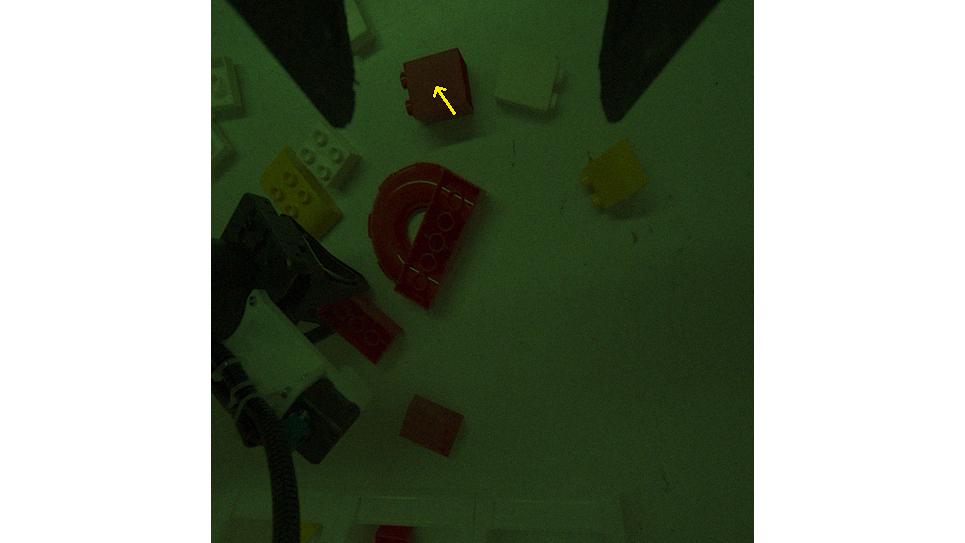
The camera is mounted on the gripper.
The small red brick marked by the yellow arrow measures 4.1 centimetres across.
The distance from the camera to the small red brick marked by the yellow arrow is 26.8 centimetres.
